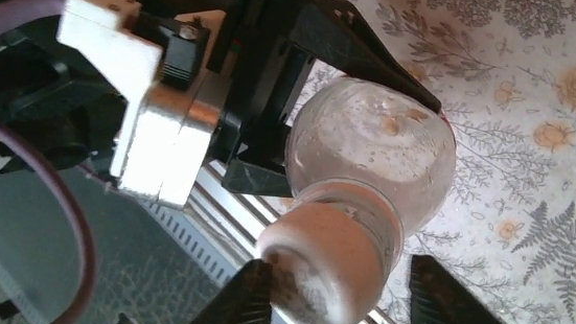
[request] Which sideways direction is away from the bottle near x=385, y=147 for the gripper, left or right?
[reply] left
[request] For the cap near x=322, y=257 to reach the bottle near x=385, y=147, which depth direction relative to the camera is needed: farther or closer?
[reply] farther
